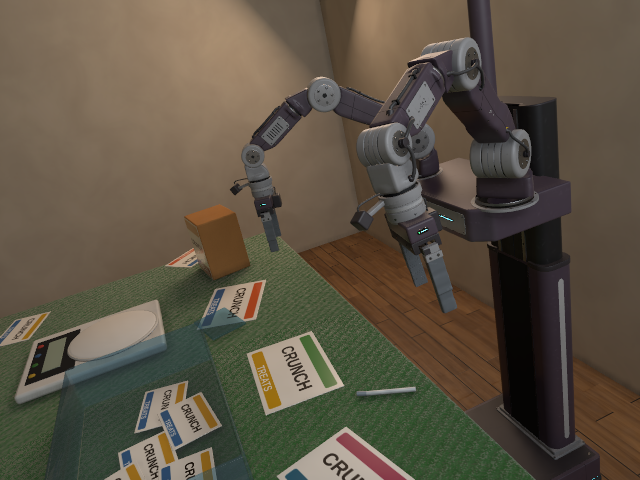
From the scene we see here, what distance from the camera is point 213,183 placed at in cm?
382.2

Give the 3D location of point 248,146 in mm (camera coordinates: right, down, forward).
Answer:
(-194, -254, 1378)

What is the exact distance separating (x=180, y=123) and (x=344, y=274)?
1.60 metres

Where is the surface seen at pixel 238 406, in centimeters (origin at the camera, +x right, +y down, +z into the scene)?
(-22.0, 44.9, 136.9)

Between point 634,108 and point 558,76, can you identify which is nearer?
point 634,108

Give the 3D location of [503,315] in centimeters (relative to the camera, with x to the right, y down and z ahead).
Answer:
(57.7, 23.8, 159.5)

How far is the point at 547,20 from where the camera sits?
1.89 m

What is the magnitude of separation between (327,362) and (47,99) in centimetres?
285.5

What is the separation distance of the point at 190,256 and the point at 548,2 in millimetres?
1894

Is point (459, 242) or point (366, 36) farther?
point (366, 36)

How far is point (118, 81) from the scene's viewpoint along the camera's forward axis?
134.25 inches

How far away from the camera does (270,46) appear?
145.52 inches

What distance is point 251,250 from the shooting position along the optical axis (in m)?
2.45

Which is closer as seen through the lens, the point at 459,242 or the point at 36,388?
the point at 36,388

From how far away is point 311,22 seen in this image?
3.75m

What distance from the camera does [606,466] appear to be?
1788mm

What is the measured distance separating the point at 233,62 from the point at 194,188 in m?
0.95

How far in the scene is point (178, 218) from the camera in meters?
3.80

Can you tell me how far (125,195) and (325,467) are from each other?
2993mm

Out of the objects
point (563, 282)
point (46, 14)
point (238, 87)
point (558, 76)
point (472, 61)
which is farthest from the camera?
point (238, 87)

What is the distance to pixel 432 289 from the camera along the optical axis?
3.20 meters

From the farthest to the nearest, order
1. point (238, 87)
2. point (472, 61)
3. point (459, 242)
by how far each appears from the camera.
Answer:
1. point (238, 87)
2. point (459, 242)
3. point (472, 61)

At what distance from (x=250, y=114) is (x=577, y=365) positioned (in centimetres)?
270.1
